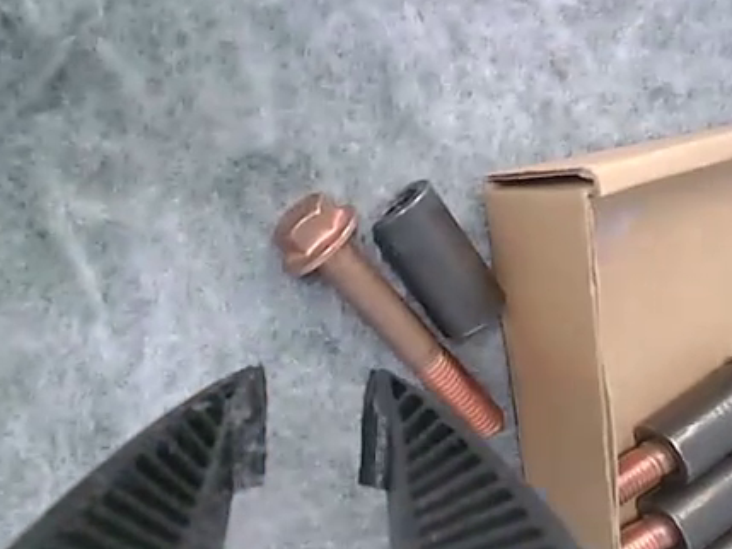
How far away from the viewer does the cardboard box at (551, 353) sit in inches? Use a full sentence. The cardboard box at (551, 353) sits 7.3 inches from the camera.
Is point (521, 242) located more distant from the camera compared to point (621, 116)? No
how far between point (621, 116) and the cardboard box at (551, 353)
Give it in inches. Use a full sentence. The distance of point (621, 116) from the cardboard box at (551, 353) is about 3.1 inches.
I need the actual distance from point (521, 242) to point (403, 314), not the on-screen one. Give it in inches. Use a full sentence. The direct distance between point (521, 242) and point (403, 314) works out to 1.3 inches.
Judging from the image, how far is point (278, 524) from point (82, 24) in inches? Use a full sentence. As the crow flies, point (278, 524) to point (82, 24) is 4.9 inches.
